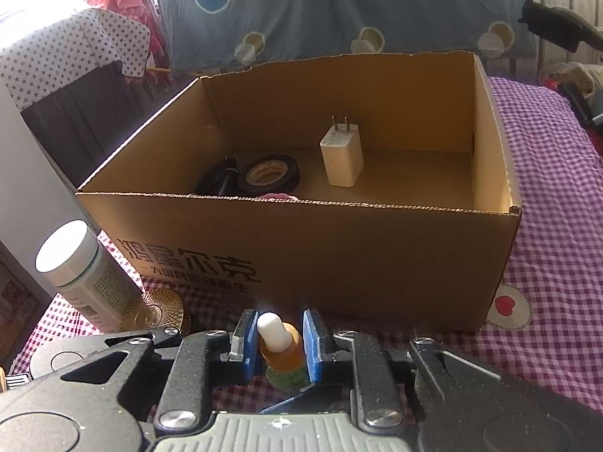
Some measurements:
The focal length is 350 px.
Is the gold patterned disc most distant from the right or left edge of the photo? -> right
If the gold patterned disc slid into the white nozzle, which way would the white nozzle get knocked from the camera's view, left or right? -> right
Suppose a lens blur is added that grows stronger with distance from the camera. Which of the white nozzle or the gold patterned disc would be less blurred? -> the white nozzle
If both were identical tools, which would look larger to this wrist camera, the gold patterned disc or the white nozzle? -> the white nozzle
